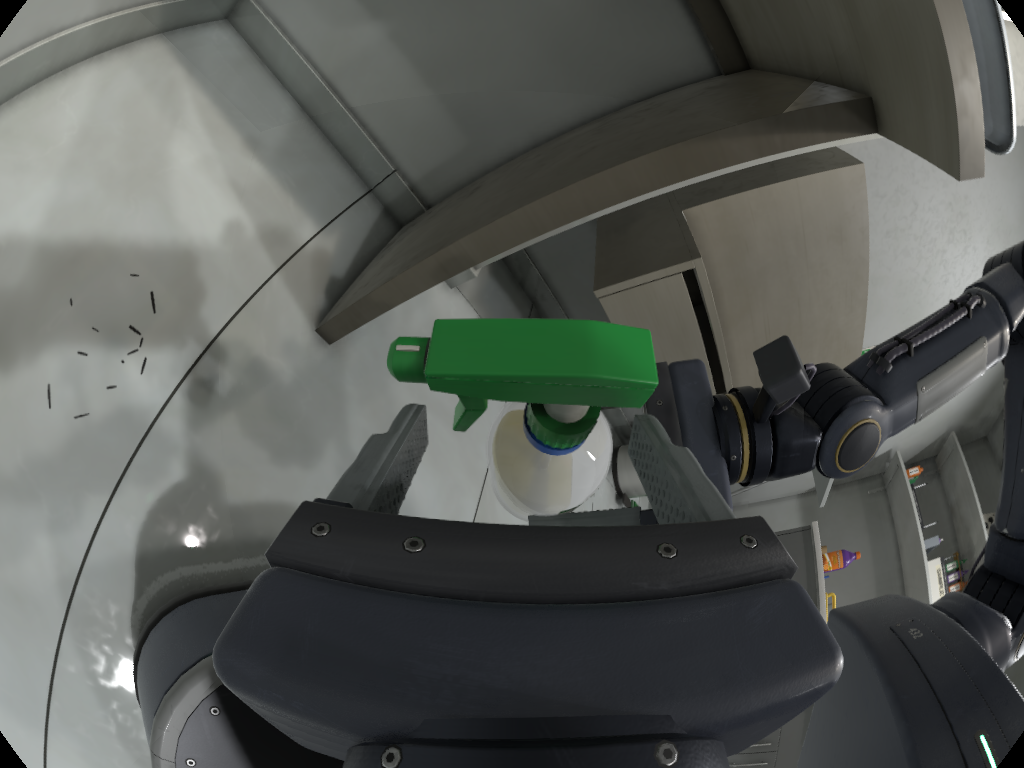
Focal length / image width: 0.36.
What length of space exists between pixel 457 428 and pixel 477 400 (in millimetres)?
38

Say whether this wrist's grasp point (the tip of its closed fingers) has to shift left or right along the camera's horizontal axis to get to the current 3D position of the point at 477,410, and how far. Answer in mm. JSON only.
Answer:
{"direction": "left", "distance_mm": 23}

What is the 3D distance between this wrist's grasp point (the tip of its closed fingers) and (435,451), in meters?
0.583

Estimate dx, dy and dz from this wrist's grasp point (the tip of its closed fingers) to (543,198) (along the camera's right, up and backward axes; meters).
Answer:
(0.022, 0.195, -0.158)

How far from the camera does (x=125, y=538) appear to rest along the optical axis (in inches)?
9.13

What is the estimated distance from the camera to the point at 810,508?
171.8 centimetres

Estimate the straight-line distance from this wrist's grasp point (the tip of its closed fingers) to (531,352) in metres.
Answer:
0.048

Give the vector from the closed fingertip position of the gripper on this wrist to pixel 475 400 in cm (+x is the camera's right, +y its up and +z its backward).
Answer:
(-2.3, 1.3, 0.8)

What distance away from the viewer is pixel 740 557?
6.1 cm

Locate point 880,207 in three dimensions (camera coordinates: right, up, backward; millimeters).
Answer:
(1085, 520, -619)

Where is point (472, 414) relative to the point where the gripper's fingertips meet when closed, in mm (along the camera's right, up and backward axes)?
(-26, 6, -6)

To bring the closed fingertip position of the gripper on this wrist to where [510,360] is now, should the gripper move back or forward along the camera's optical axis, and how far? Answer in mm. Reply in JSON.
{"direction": "back", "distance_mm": 37}

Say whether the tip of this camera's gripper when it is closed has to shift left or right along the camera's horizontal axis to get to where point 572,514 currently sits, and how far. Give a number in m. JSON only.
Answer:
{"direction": "right", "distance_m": 0.031}

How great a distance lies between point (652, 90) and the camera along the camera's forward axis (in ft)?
1.489

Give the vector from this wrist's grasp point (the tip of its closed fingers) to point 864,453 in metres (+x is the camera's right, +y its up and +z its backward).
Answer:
(0.228, -0.026, -0.004)

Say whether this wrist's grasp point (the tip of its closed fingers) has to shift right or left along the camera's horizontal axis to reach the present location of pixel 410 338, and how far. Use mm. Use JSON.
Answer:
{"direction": "left", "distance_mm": 46}

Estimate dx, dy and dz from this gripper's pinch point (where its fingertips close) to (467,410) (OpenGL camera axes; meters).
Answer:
(-0.028, 0.008, -0.003)

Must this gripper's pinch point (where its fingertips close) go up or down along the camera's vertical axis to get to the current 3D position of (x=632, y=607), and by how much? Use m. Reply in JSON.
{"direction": "down", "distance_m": 0.018}
